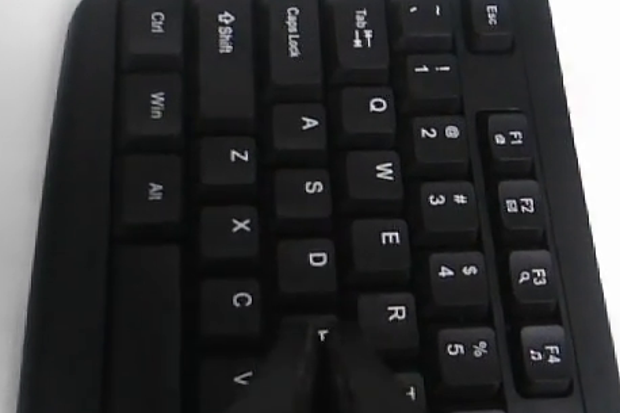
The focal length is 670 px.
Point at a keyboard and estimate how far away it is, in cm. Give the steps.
Location: (276, 155)
Edges: (33, 276), (597, 276)
Apparent span = 597 - 33 = 564 px
True span ~ 14.4 cm
Distance = focal length * true span / apparent span = 670 * 14.4 / 564 = 17.1 cm
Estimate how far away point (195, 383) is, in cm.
15.7
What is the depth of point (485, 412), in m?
0.157
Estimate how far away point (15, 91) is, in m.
0.195
